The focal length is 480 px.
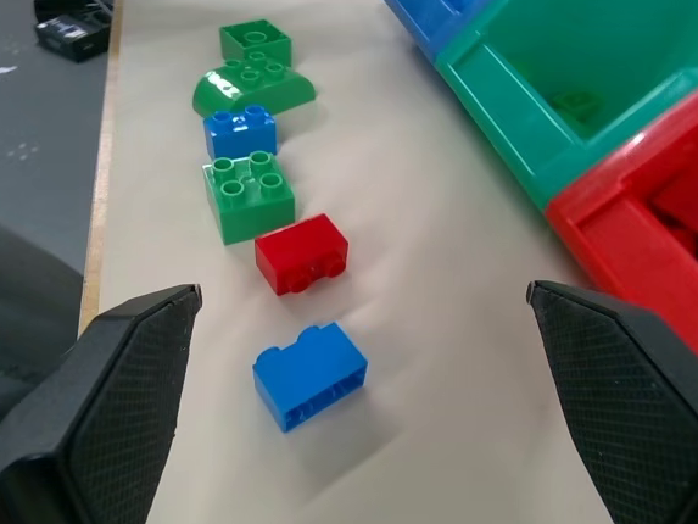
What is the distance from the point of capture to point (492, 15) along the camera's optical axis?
9.54 inches

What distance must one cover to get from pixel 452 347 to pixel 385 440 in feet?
0.150

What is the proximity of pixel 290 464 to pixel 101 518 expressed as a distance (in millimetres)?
98

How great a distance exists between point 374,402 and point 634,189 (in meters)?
0.127

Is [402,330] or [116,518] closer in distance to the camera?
[116,518]

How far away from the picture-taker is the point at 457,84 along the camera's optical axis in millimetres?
254

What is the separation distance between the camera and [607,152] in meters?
0.186

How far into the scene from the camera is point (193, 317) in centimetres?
10.0

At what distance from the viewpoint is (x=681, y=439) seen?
2.37 inches

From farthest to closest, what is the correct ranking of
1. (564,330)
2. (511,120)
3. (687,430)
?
(511,120) > (564,330) > (687,430)

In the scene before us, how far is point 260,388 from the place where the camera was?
0.520 ft

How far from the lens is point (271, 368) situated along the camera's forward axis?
15.3cm

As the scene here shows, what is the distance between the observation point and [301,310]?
0.638ft

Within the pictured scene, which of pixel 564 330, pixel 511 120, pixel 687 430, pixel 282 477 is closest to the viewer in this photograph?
pixel 687 430

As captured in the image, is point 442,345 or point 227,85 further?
point 227,85

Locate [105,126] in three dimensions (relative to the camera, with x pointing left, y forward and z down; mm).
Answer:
(129, 253, -72)

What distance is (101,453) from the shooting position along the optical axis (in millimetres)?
60

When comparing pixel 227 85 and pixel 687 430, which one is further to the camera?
pixel 227 85

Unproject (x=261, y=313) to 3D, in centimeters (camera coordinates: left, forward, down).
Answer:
(3.5, 19.2, 2.1)

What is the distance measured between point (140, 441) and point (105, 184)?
0.189m

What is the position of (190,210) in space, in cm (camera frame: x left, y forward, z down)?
(7.6, 22.9, -2.5)

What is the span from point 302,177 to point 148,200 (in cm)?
7.7

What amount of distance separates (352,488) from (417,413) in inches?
1.32
